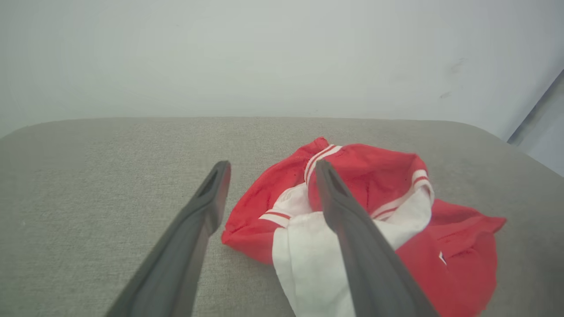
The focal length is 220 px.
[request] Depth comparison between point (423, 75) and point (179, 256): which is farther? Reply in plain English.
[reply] That would be point (423, 75).
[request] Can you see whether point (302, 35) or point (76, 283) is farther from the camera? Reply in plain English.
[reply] Point (302, 35).
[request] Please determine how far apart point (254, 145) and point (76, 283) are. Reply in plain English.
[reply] 25.8 centimetres
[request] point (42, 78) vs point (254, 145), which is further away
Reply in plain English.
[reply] Point (42, 78) is the more distant one.
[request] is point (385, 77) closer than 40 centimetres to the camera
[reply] No.
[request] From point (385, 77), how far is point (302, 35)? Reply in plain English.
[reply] Somewhere around 29.2 centimetres.
